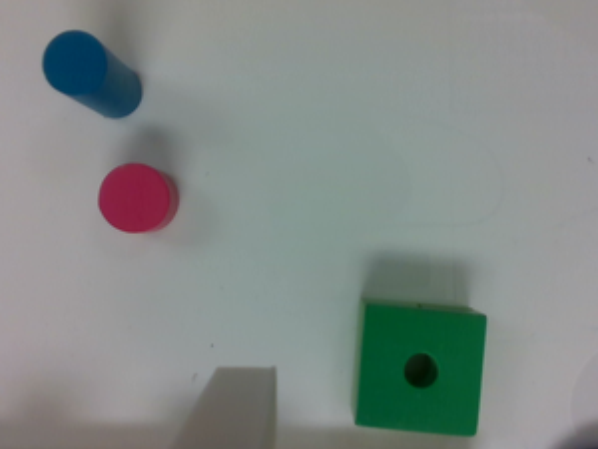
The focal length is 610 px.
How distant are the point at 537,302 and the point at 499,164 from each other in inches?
3.03

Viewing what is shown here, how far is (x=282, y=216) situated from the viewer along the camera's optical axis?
1.084ft

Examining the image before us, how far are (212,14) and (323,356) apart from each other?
0.633 feet

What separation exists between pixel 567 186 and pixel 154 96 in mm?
227

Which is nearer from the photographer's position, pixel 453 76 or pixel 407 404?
pixel 407 404

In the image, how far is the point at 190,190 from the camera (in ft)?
1.085

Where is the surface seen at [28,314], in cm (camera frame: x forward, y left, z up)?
(33.1, 14.4, -4.8)

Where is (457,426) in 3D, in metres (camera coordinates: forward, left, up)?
(0.302, -0.078, -0.099)

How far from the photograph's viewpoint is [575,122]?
0.330 m

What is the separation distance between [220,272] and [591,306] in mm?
201

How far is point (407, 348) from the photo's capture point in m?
0.301

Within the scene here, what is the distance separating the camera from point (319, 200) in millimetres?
330

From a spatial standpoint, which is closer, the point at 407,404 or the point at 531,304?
the point at 407,404

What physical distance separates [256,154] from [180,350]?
0.113 m

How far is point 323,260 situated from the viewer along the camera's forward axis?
13.02 inches

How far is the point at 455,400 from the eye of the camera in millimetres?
302

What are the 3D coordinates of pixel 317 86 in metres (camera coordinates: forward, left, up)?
(0.330, -0.010, 0.074)

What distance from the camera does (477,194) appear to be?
13.01 inches

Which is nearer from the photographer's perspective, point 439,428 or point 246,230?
point 439,428

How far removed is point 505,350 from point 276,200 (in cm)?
14.8

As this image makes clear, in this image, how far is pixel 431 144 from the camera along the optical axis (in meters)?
0.330
